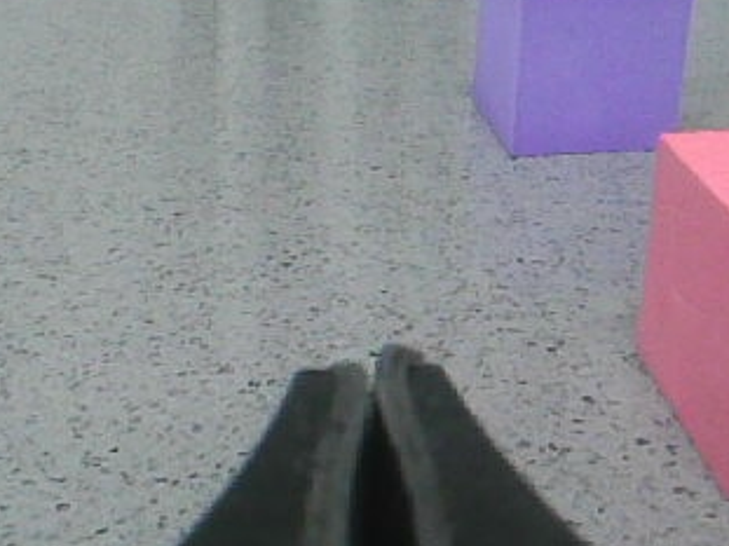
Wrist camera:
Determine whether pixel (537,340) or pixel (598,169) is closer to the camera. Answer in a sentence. Of pixel (537,340) and pixel (598,169), the camera is closer to pixel (537,340).
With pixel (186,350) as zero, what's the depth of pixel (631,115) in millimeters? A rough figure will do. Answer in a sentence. The camera's distance to pixel (631,115) is greater than its distance to pixel (186,350) by 110 mm.
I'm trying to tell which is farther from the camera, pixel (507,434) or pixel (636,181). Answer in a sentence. Seen from the camera, of pixel (507,434) and pixel (636,181) the further one is pixel (636,181).
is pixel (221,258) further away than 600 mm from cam No.
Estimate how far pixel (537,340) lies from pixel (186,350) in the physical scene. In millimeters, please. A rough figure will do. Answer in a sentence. From pixel (186,350) to pixel (537,340) it is 89 mm.
